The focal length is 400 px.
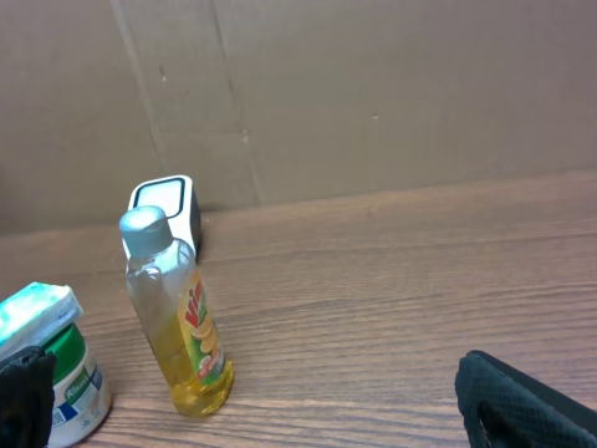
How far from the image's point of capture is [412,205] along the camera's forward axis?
56.3 centimetres

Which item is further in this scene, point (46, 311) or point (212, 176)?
point (212, 176)

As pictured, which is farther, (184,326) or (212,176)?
(212,176)

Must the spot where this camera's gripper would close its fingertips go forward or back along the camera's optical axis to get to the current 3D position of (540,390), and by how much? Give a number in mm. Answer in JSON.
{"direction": "back", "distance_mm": 18}

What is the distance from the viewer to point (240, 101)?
0.573 m

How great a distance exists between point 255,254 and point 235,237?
6.6 centimetres

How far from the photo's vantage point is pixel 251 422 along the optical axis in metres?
0.295

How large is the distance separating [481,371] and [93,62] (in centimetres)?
65.1

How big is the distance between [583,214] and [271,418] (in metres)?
0.413

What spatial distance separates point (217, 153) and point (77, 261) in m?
0.267

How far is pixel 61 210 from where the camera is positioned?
0.709 metres

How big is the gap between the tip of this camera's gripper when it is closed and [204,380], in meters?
0.228

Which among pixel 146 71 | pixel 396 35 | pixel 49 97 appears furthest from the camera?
pixel 49 97

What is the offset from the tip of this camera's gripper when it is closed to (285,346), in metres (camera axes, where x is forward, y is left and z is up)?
(0.265, 0.004, -0.075)

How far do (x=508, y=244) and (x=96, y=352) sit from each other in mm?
442

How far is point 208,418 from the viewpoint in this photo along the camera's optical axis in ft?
0.995

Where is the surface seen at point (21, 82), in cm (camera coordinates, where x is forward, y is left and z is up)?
(60.1, 44.1, 22.5)

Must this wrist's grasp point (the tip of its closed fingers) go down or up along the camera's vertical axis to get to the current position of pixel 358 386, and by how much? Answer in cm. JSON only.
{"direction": "down", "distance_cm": 8.9}

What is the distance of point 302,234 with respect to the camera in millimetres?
542

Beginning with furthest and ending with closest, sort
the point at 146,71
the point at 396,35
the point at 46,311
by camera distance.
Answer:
the point at 146,71 → the point at 396,35 → the point at 46,311

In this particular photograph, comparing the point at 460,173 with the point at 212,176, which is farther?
the point at 212,176

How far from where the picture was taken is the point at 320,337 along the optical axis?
1.193 ft

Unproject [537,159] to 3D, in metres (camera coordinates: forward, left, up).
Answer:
(0.564, -0.319, 0.086)

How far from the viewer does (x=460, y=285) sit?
0.399 metres

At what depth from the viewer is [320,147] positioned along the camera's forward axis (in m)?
0.591

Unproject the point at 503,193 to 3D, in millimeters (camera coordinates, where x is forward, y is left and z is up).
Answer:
(549, -266, 40)

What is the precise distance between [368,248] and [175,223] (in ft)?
0.783
